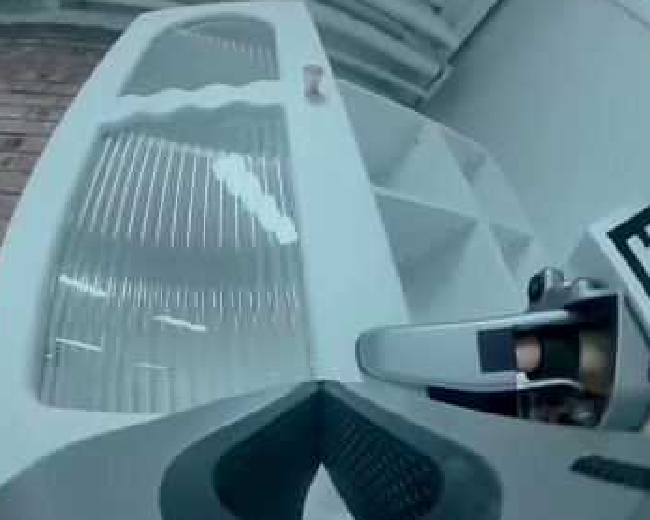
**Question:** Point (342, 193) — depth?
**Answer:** That's 18.8 centimetres.

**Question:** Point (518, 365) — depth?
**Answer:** That's 10.4 centimetres.

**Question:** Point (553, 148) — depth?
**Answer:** That's 84.6 centimetres.

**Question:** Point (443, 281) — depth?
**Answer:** That's 59.7 centimetres.

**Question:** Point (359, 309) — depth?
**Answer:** That's 15.8 centimetres.

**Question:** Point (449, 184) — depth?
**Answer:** That's 59.9 centimetres.

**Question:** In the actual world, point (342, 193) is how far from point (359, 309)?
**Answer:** Best guess: 8.0 centimetres.

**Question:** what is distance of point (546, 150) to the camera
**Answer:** 87.4 centimetres, roughly.

